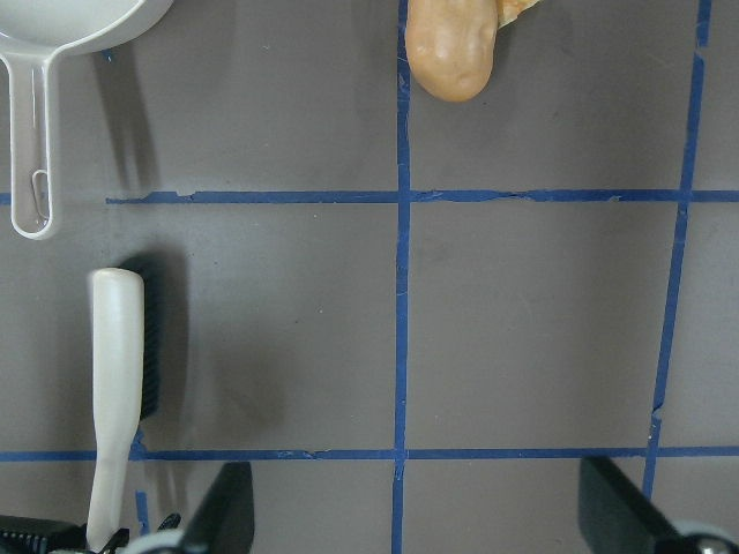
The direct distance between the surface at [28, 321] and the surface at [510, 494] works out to 46.9cm.
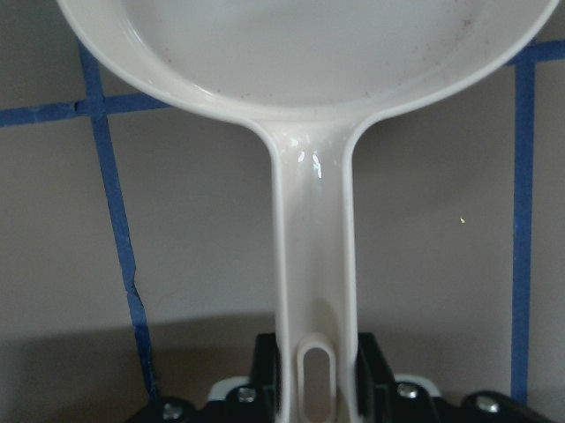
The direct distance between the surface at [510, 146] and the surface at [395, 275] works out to 9.4cm.
